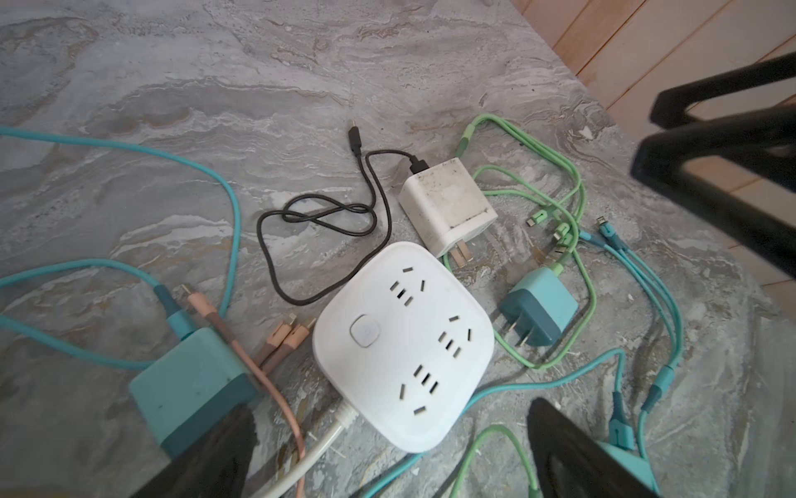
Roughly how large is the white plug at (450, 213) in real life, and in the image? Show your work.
True span ≈ 5.9 cm
Edge pixels: (424, 170), (467, 240)
Apparent span = √((467 − 424)² + (240 − 170)²) = 82 px
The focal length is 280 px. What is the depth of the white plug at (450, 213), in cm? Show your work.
Distance = focal length × true span / apparent span = 280 × 5.9 / 82 = 20.1 cm
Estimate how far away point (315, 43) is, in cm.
26.4
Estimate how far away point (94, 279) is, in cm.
15.9
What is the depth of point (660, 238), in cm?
32.0
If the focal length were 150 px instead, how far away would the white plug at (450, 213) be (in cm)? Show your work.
Distance = focal length × true span / apparent span = 150 × 5.9 / 82 = 10.8 cm
